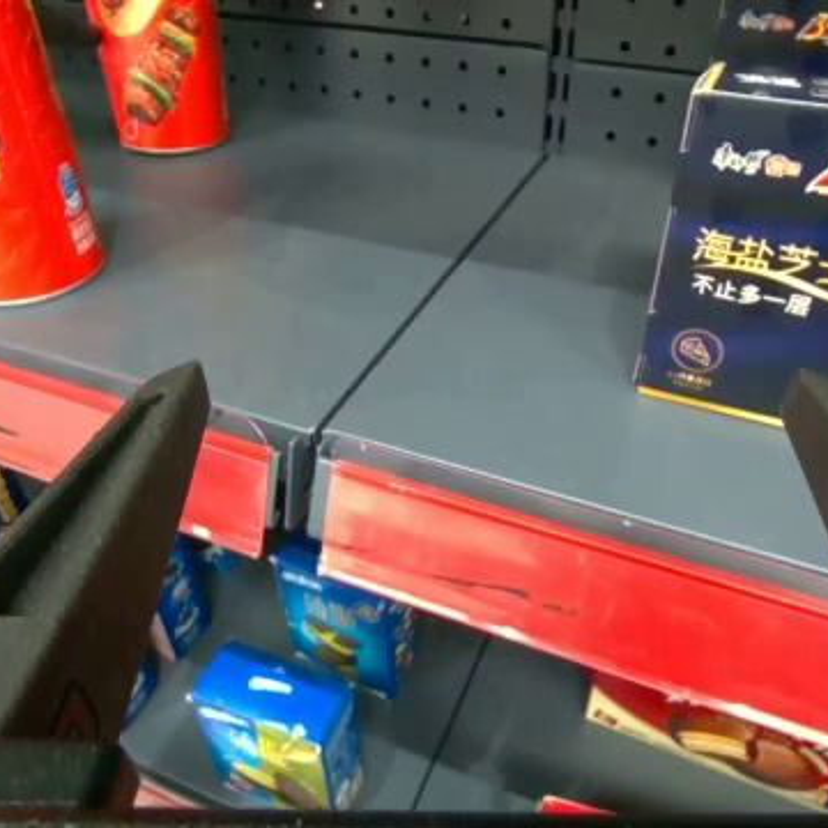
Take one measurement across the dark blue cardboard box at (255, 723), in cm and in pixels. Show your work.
True span: about 13.1 cm
Edge pixels: (193, 702), (360, 760)
Span in the image = sqrt((360 - 193)^2 + (760 - 702)^2) = 177 px
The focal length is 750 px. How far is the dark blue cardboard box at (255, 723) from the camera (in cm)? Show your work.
Distance = focal length * true span / span in the image = 750 * 13.1 / 177 = 55.5 cm
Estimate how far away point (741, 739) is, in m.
0.567
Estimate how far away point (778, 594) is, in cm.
21.1
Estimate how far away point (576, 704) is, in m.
0.633
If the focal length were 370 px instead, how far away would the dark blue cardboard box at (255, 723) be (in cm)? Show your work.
Distance = focal length * true span / span in the image = 370 * 13.1 / 177 = 27.4 cm
